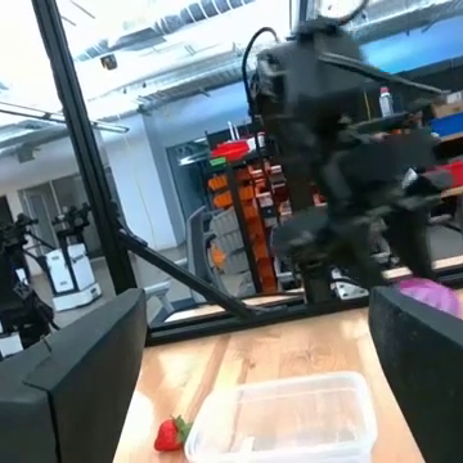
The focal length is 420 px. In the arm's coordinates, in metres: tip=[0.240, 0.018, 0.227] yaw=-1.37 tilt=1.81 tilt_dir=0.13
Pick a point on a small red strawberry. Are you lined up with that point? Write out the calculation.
Small red strawberry: pixel (172, 431)
Going straight down, the gripper lands: below the picture
Error right in the picture ≈ -0.120 m
Error up in the picture ≈ 0.336 m
Picture right, in the arm's axes = (cos(yaw), sin(yaw)) = (cos(-1.37), sin(-1.37)) = (0.199, -0.980)
Picture up, in the arm's axes = (-sin(yaw), cos(yaw)) = (0.980, 0.199)
Move = error right × picture right + error up × picture up = -0.120 × (0.199, -0.980) + 0.336 × (0.980, 0.199) = (0.305, 0.184) m
Goal = tip + move = (0.240, 0.018) + (0.305, 0.184) = (0.545, 0.202) m
Distance to move = √(0.305² + 0.184²) = 0.356 m
Lined up (within 0.02 m)? 0.356 ≥ 0.02, so no
